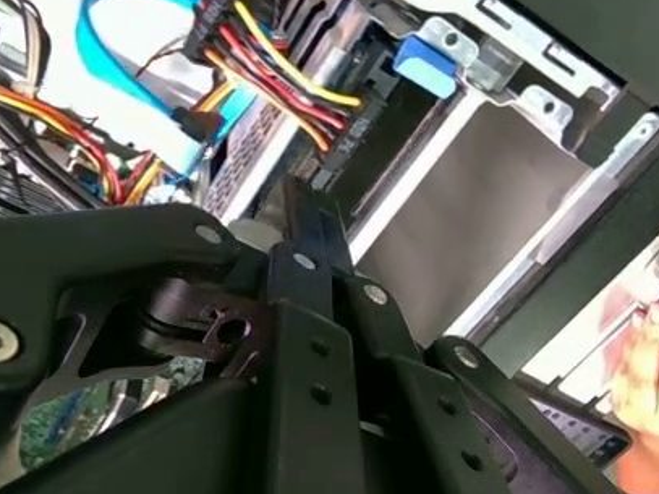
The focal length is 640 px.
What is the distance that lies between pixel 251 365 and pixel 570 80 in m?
0.12

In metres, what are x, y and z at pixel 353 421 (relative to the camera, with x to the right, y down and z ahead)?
(0.003, 0.022, 0.083)

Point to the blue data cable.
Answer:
(96, 42)

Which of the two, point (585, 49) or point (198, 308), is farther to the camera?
point (585, 49)

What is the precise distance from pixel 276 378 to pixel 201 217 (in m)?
0.04

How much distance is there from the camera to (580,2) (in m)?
0.16

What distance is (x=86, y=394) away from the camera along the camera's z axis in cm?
36.9

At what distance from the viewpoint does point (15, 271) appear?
0.256 feet

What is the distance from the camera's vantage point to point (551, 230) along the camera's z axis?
19.6cm

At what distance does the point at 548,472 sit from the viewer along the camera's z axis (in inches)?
4.16

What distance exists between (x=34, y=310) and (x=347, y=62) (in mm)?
131

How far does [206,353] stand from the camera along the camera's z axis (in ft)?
0.37

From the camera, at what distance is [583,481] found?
0.10 m

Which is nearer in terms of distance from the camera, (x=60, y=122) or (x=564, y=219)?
(x=564, y=219)

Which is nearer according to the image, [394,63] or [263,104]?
[394,63]

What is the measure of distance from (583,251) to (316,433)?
0.459ft

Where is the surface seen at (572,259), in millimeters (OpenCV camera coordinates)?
(70, 4, 194)

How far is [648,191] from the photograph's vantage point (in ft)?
0.61
